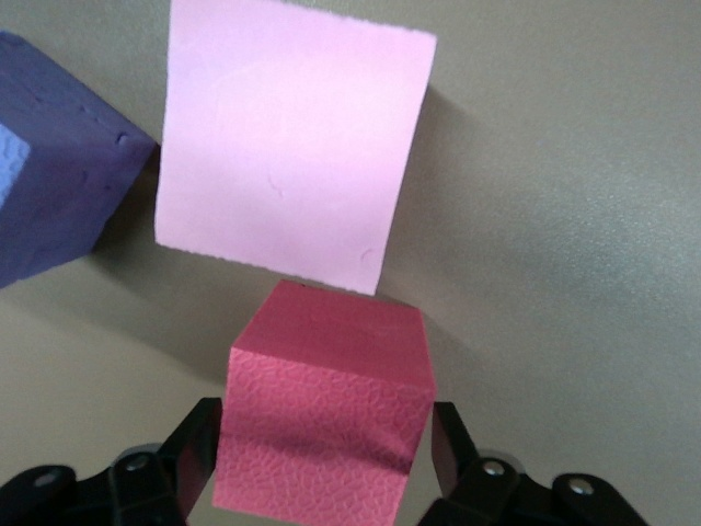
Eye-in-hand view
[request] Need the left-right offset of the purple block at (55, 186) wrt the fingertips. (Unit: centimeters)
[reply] 7.7 to the left
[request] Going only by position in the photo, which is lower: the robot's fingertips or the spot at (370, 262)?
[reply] the robot's fingertips
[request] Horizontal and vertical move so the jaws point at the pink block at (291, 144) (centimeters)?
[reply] 0.4 to the left; 9.7 up
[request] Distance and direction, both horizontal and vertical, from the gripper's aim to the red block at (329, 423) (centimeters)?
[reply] 0.3 to the right; 2.0 up
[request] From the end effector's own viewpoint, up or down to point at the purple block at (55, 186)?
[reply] up
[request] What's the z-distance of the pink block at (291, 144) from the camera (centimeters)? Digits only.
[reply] 10.1
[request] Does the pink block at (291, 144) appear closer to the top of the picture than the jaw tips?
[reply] yes
